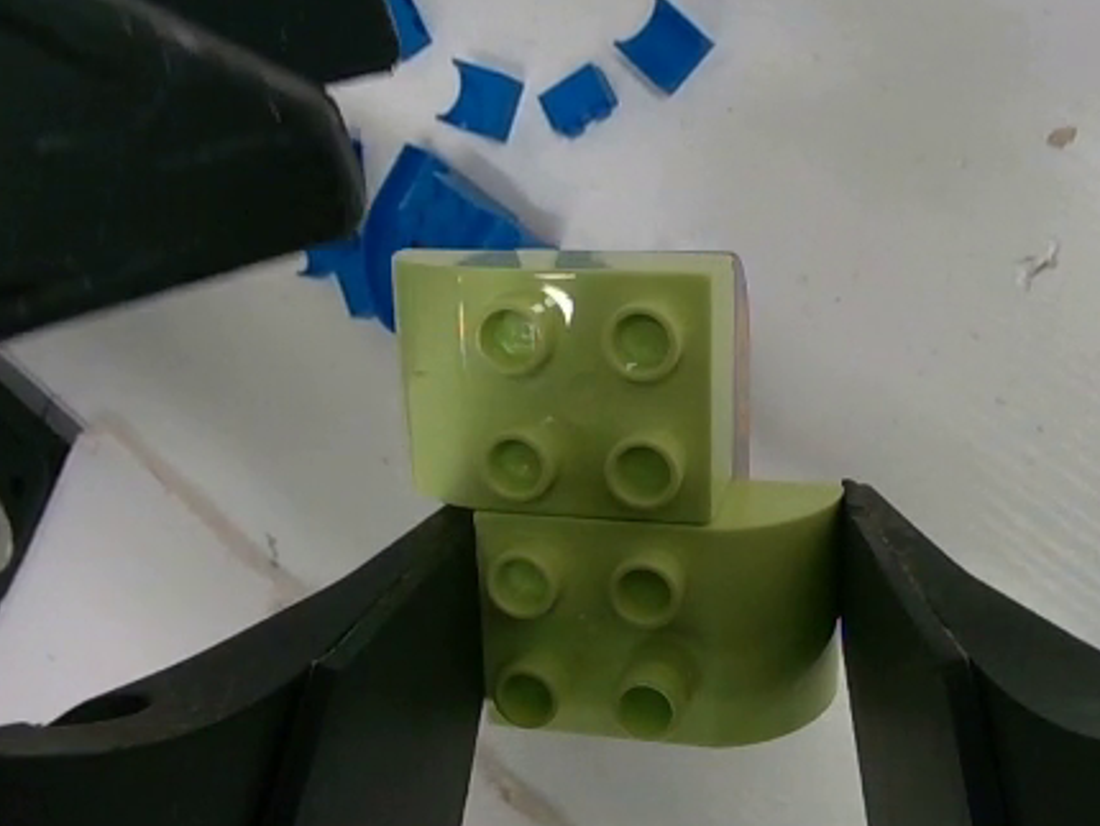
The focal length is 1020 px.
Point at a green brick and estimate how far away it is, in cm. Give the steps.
Position in the image: (638, 630)
Edge pixels: (484, 613), (835, 613)
Size in pixels = 835 - 484 = 351 px
Physical size ≈ 4.6 cm
Depth = focal length × physical size / size in pixels = 1020 × 4.6 / 351 = 13.4 cm
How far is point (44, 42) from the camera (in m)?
0.07
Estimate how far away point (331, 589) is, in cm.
10.4
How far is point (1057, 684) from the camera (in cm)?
7.6
